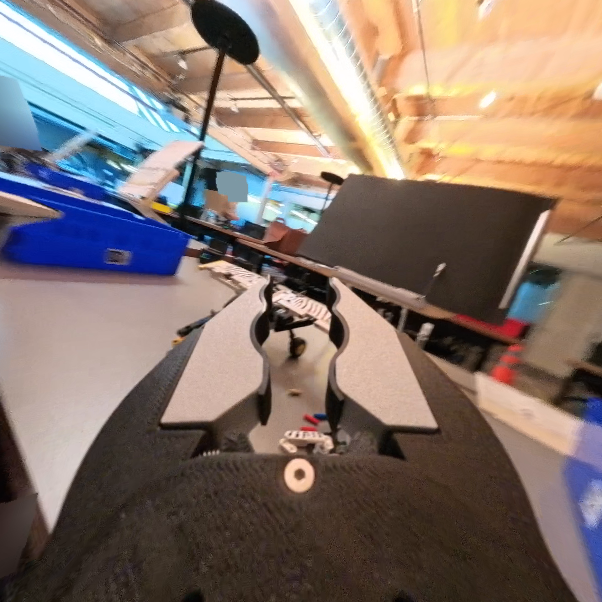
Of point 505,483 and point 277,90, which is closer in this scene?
point 505,483

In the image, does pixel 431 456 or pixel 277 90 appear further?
pixel 277 90

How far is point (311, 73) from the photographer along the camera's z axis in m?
2.858

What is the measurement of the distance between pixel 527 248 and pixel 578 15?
343.4cm

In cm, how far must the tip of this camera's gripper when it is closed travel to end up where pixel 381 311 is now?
196.4

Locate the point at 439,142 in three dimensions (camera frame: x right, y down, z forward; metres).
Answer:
(2.193, -2.516, 4.010)

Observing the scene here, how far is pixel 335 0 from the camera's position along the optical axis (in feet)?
6.379

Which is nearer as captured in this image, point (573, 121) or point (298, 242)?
point (298, 242)

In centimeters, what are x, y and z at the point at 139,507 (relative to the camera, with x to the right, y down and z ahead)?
(-2.9, 3.7, 4.5)

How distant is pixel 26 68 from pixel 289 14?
4.811 meters

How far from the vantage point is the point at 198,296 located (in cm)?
51.9

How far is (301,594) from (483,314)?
52.8 cm

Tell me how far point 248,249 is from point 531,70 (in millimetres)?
3282

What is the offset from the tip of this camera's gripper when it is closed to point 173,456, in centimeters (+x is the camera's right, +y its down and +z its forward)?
(-2.8, 4.9, -9.6)

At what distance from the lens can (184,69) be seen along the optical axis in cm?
490.7

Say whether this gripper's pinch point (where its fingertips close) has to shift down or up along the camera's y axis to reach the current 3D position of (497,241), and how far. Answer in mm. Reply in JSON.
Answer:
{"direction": "up", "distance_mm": 100}

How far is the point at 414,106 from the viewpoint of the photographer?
3.841 metres

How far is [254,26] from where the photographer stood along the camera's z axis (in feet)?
7.760

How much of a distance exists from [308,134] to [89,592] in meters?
5.919

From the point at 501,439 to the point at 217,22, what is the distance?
220.8 cm

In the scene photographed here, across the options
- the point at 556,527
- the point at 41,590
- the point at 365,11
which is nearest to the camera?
the point at 41,590

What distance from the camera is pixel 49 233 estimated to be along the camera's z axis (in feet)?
1.298

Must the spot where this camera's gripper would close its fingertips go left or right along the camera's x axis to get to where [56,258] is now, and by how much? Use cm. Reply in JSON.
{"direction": "left", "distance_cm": 40.5}

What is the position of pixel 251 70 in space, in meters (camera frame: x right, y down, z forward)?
(-0.715, -3.335, 3.658)

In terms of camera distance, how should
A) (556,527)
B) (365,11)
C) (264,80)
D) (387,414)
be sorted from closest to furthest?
(387,414), (556,527), (365,11), (264,80)

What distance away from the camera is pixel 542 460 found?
337mm

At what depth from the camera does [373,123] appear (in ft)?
10.813
